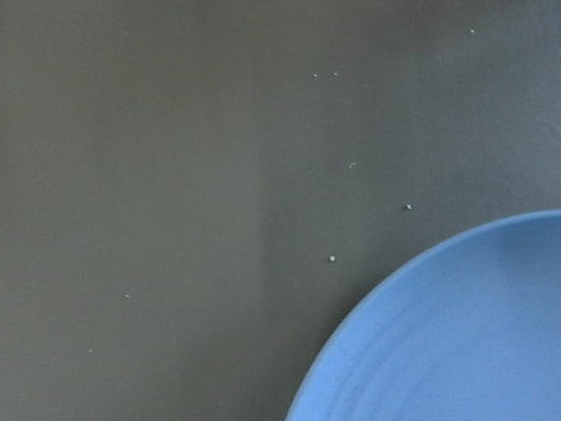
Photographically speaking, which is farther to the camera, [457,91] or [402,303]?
[457,91]

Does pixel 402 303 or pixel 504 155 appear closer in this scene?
pixel 402 303

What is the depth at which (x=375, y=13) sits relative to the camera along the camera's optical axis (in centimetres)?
23.6

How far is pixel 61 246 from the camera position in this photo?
0.216m

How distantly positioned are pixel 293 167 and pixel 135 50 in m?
0.077

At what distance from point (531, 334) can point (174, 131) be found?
16.4 cm

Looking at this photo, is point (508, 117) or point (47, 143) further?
point (508, 117)

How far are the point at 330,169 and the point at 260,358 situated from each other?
79mm

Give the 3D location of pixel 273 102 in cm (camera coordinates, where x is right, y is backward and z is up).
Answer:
(-0.3, -22.9, 4.3)

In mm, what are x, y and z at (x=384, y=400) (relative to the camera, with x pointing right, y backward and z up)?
(40, -229, -73)

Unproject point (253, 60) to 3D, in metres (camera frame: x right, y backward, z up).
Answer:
(-0.011, -0.229, 0.060)

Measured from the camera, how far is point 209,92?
22.6cm

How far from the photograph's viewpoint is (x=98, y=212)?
219 mm

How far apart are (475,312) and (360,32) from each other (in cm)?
12.1

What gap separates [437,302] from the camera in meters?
0.228

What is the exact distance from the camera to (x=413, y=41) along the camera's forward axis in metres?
0.238

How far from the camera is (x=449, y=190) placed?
239 millimetres

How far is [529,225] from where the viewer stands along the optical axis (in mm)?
218

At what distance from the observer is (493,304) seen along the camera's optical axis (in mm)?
235

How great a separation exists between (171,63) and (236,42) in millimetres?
27

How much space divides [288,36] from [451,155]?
3.24 inches
